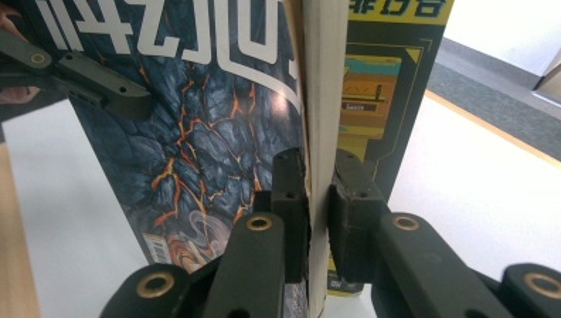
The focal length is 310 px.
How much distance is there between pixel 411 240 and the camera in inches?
2.50

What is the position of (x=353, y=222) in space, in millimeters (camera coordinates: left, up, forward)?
(-18, -15, 75)

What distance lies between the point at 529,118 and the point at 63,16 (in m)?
1.74

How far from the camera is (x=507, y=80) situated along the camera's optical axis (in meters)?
1.55

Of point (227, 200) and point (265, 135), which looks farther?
point (227, 200)

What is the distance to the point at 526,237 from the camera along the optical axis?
29.3cm

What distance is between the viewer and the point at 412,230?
0.219 feet

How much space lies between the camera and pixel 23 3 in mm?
147

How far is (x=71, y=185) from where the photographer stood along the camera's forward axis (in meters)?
0.36

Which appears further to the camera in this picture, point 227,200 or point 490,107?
point 490,107

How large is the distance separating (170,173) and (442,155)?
0.32m

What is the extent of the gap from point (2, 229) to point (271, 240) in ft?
1.26

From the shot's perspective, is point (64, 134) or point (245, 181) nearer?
point (245, 181)

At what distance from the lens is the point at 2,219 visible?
328mm

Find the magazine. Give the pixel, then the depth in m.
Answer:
(199,128), 0.164 m

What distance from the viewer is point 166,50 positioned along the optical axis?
14.2 cm

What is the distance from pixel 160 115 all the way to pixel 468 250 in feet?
0.96

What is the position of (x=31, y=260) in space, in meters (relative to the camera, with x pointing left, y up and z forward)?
(0.236, -0.096, 0.296)
